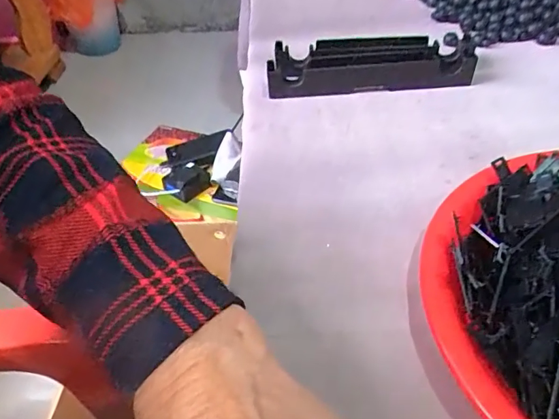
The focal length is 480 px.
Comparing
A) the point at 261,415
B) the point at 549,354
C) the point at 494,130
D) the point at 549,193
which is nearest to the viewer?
the point at 261,415

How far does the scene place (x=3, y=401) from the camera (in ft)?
1.564

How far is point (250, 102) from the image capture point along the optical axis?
1.468 feet

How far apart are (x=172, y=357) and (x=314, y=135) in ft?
0.921

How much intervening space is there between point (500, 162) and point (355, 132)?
0.135m

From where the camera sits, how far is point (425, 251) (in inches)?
11.59

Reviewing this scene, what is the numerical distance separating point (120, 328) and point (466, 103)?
0.401m

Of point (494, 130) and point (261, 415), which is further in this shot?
point (494, 130)

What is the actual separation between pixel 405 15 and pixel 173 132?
27.70 inches

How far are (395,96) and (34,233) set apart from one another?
0.368m

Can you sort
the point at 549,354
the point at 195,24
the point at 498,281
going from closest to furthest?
the point at 549,354
the point at 498,281
the point at 195,24

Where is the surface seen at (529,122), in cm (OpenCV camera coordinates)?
(23.3, -8.1, 44.3)

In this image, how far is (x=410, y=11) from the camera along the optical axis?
0.628 metres

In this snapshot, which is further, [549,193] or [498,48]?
[498,48]

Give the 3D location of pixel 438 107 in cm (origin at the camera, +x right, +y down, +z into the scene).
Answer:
(15.3, -9.8, 45.6)

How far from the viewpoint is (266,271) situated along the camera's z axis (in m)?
0.309

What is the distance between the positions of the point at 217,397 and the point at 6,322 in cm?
22.1

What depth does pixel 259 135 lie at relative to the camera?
1.400 ft

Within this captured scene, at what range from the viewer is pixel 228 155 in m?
1.074

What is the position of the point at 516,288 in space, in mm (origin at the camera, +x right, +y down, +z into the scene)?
(121, 41, 243)

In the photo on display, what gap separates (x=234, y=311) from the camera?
0.188 metres

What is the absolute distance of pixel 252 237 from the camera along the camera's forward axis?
1.117 ft
